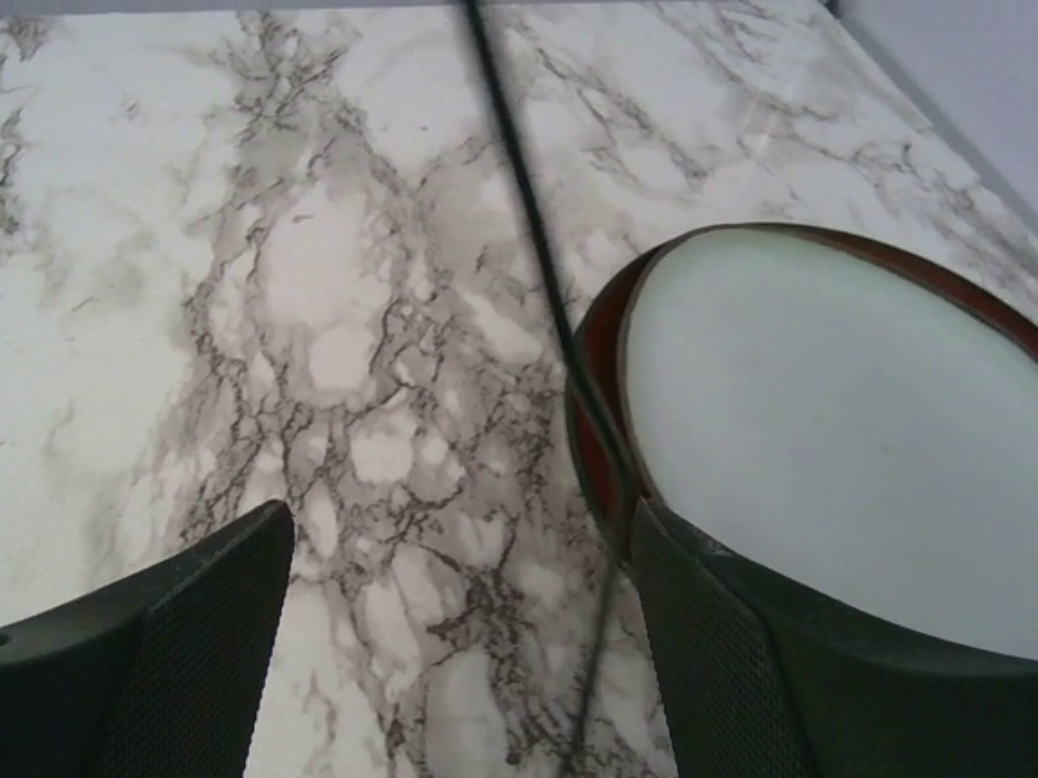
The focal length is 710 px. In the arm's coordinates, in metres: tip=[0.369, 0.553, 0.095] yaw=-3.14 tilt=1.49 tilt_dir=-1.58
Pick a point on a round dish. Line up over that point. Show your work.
Round dish: at (833, 435)
Where the gripper would land: (432, 643)
Error right in the picture: about 0.133 m
Error up in the picture: about 0.067 m
Picture right, in the arm's axes = (cos(yaw), sin(yaw)) = (cos(-3.14), sin(-3.14)) = (-1.000, -0.002)
Picture up, in the arm's axes = (-sin(yaw), cos(yaw)) = (0.002, -1.000)
Move = error right * picture right + error up * picture up = 0.133 * (-1.000, -0.002) + 0.067 * (0.002, -1.000) = (-0.133, -0.067) m
New position = tip + move = (0.369, 0.553) + (-0.133, -0.067) = (0.236, 0.486) m
Length of the move = sqrt((-0.133)^2 + (-0.067)^2) = 0.149 m
Lined up to begin with (within 0.02 m)? 0.149 >= 0.02, so no
